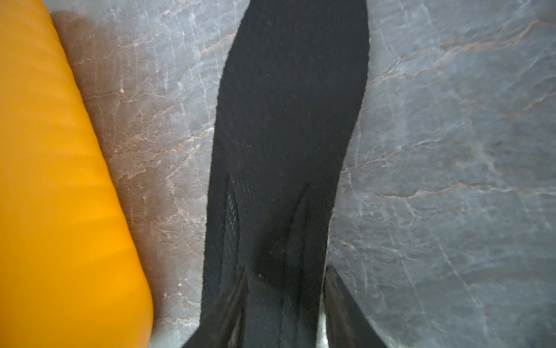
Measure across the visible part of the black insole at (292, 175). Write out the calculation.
Physical size ≈ 6.9 cm
Edges: (211, 165), (337, 182)
Apparent size = √((337 - 211)² + (182 - 165)²) = 127 px
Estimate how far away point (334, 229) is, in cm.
9.6
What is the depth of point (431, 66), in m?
0.084
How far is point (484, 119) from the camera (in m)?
0.078
